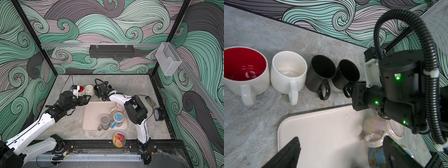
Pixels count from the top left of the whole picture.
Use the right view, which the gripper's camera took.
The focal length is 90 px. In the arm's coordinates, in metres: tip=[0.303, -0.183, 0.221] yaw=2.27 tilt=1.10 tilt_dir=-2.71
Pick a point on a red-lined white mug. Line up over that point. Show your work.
Red-lined white mug: pixel (239, 68)
Spot straight below the gripper: (302, 147)
Offset right in the picture ≈ -0.188 m
Offset up in the picture ≈ 0.154 m
Picture right, in the arm's axes = (cos(yaw), sin(yaw)) = (cos(2.27), sin(2.27)) = (-0.644, 0.765)
Picture up, in the arm's axes = (-sin(yaw), cos(yaw)) = (-0.765, -0.644)
Move = offset right * picture right + offset up * picture up = -0.188 * (-0.644, 0.765) + 0.154 * (-0.765, -0.644) = (0.003, -0.243) m
Target = tip + move = (0.303, -0.183) + (0.003, -0.243) = (0.306, -0.426) m
Distance to move = sqrt(0.003^2 + (-0.243)^2) = 0.243 m
Lined up before moving (within 0.02 m)? 0.243 >= 0.02, so no
